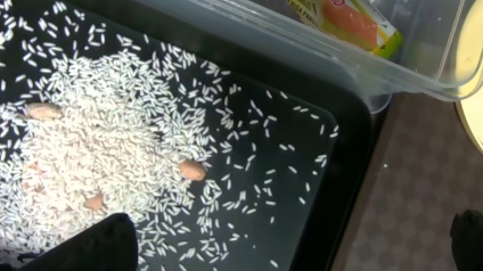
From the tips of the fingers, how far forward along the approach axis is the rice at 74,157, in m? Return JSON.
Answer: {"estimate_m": 0.127}
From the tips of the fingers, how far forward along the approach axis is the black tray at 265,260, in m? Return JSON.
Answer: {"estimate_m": 0.111}
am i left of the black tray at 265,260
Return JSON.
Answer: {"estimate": false}
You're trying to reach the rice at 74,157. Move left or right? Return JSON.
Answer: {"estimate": "left"}
